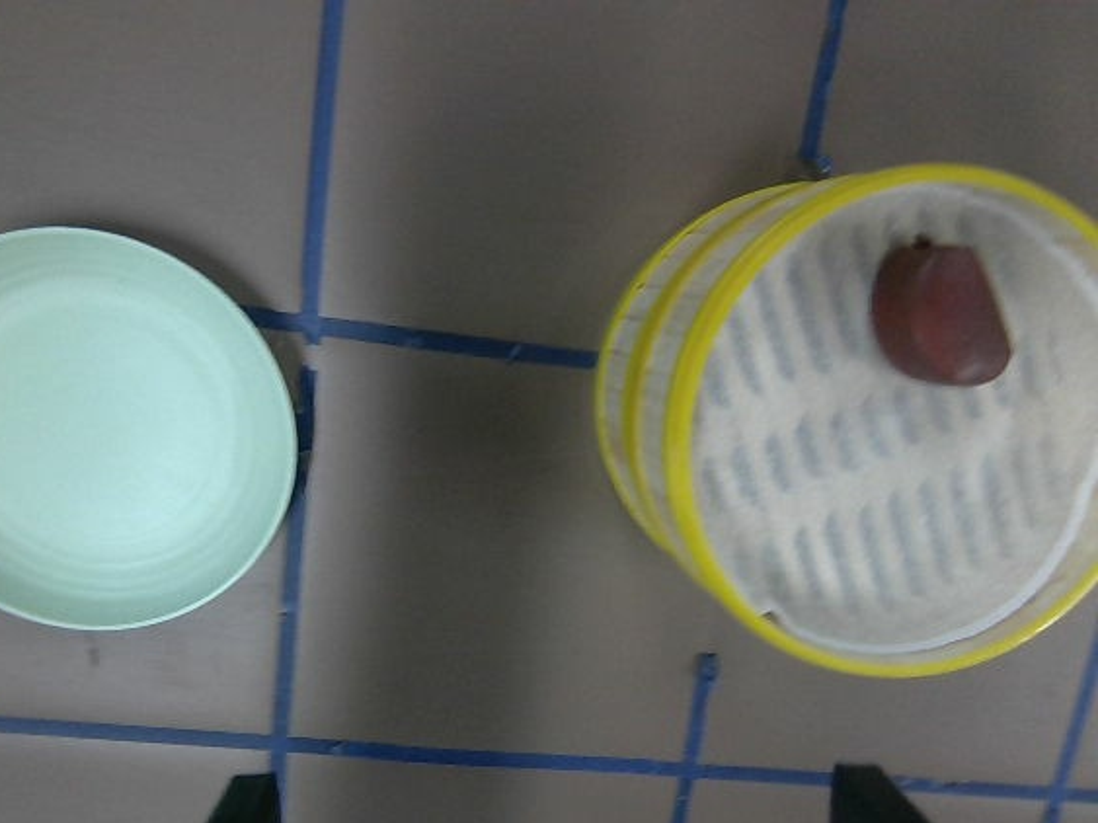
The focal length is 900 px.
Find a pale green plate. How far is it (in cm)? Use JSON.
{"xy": [80, 430], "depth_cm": 45.9}
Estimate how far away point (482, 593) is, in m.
0.506
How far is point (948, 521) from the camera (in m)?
0.426
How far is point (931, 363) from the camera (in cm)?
37.4
